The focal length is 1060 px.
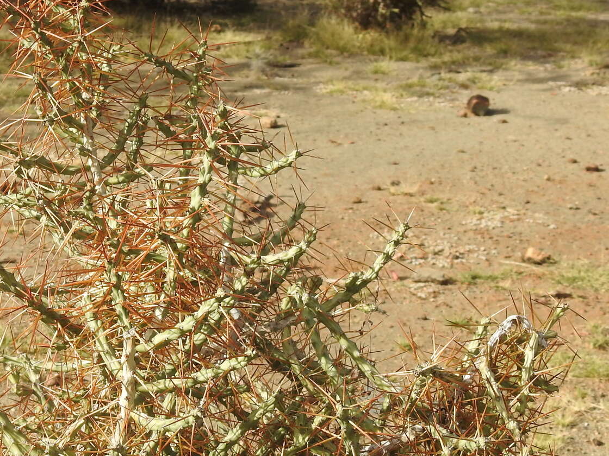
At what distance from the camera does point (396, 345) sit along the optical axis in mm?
4538

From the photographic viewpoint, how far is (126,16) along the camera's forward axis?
481 inches

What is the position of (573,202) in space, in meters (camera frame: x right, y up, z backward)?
(1.71, 0.16, -6.96)

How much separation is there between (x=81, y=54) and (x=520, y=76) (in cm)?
922

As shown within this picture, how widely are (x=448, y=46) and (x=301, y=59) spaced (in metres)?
1.79

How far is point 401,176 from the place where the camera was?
24.0 feet

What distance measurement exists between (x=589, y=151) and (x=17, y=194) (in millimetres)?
6858

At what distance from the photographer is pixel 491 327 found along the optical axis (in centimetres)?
451

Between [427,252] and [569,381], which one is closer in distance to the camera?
[569,381]

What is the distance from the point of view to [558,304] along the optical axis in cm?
209

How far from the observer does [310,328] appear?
1.74m

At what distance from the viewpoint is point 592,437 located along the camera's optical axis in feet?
13.3

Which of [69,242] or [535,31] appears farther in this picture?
[535,31]

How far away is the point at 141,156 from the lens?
80.1 inches

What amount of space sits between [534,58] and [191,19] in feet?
13.0

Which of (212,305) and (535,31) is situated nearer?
(212,305)

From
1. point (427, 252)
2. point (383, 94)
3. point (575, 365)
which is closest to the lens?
point (575, 365)

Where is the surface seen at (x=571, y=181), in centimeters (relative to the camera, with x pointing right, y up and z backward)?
(181, 31, -745)

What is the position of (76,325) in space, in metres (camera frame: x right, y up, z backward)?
(-0.39, -0.17, -1.80)

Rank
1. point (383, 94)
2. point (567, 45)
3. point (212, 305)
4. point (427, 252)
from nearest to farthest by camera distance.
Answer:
point (212, 305)
point (427, 252)
point (383, 94)
point (567, 45)

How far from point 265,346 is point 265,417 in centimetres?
12

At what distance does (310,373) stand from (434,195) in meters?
5.19

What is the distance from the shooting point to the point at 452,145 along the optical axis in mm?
8182
